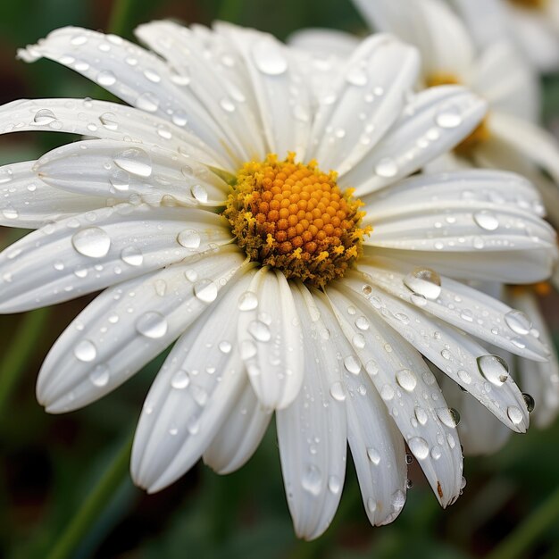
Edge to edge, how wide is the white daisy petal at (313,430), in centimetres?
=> 0.6 cm
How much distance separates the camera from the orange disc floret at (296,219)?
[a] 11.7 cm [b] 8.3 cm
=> a
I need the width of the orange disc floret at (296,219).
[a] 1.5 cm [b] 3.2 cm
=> a
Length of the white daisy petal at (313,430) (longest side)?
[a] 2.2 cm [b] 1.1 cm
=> a
